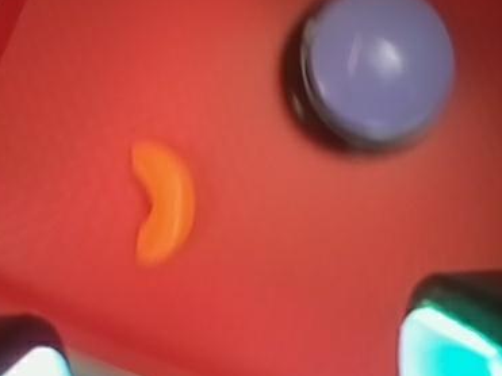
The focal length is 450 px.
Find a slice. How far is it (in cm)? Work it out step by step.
Pixel: (160, 200)
Opposite edges: (161, 143), (166, 259)
Size in the image = sqrt((166 - 161)^2 + (259 - 143)^2) = 116 px
Real size ≈ 5.9 cm
Distance = focal length * real size / size in the image = 450 * 5.9 / 116 = 22.9 cm
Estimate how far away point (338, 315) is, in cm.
23.8
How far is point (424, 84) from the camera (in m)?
0.210
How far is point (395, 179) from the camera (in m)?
0.241
